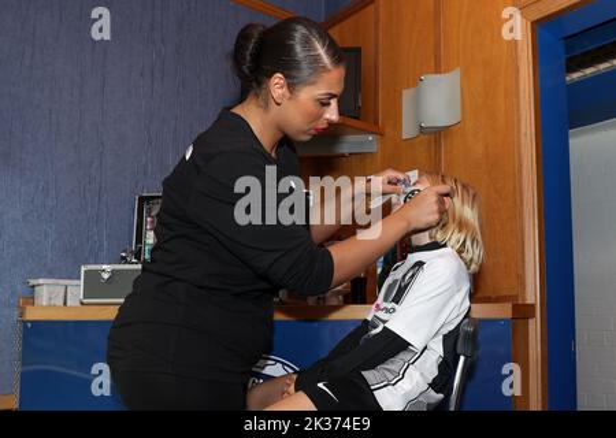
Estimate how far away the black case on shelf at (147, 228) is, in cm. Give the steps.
Edges: (149, 193), (140, 262)
True size ≈ 30.4 cm
Size in pixels = √((149 - 140)² + (262 - 193)²) = 70 px
Focal length ≈ 610 px
Depth = focal length × true size / size in pixels = 610 × 30.4 / 70 = 264.9 cm
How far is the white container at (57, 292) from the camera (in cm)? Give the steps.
Edges: (27, 284), (80, 284)
True size ≈ 20.0 cm
Size in pixels = 80 - 27 = 53 px
Depth = focal length × true size / size in pixels = 610 × 20.0 / 53 = 230.2 cm
